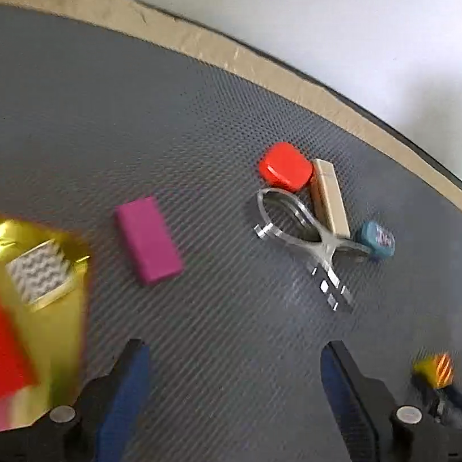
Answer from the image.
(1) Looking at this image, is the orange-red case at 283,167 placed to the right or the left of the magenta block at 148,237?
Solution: right
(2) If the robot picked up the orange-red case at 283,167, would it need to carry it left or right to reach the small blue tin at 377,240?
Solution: right
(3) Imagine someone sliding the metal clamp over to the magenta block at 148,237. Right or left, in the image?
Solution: left
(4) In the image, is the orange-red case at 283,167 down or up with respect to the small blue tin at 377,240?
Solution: up
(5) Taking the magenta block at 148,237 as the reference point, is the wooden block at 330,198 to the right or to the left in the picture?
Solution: right
